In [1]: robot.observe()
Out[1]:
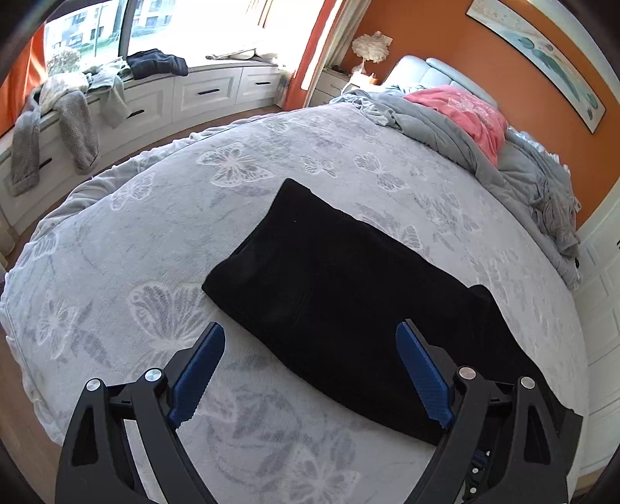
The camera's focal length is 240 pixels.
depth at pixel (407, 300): 24.8 centimetres.
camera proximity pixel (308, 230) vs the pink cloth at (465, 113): Pixel (308, 230).
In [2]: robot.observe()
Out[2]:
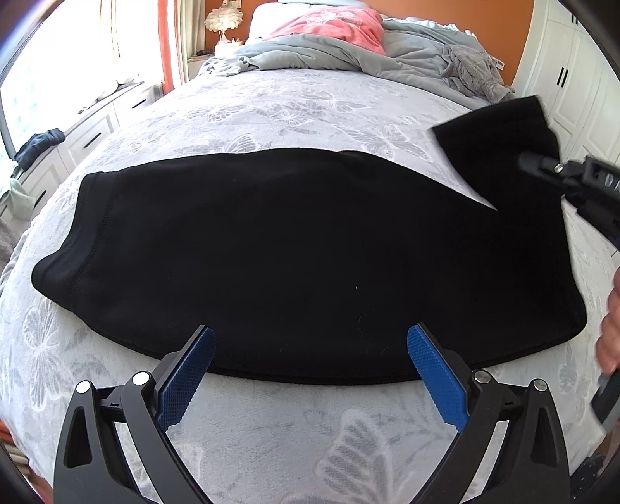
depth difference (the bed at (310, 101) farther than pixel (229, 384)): 29.6 centimetres.
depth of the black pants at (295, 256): 18.1 centimetres.
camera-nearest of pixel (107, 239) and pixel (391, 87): Pixel (107, 239).
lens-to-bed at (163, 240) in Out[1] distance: 22.0 centimetres.
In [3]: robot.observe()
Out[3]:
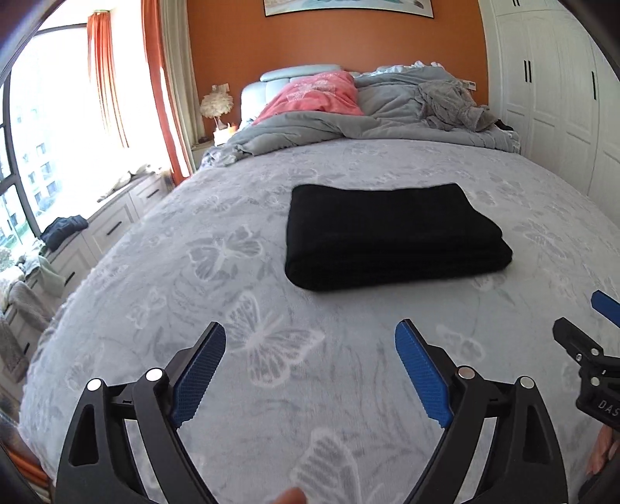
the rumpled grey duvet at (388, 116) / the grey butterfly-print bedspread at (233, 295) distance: 129.8 centimetres.
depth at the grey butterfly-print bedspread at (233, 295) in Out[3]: 28.5 centimetres.
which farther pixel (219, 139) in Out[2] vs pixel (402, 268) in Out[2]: Pixel (219, 139) in Out[2].
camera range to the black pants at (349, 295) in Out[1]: 23.0 centimetres.
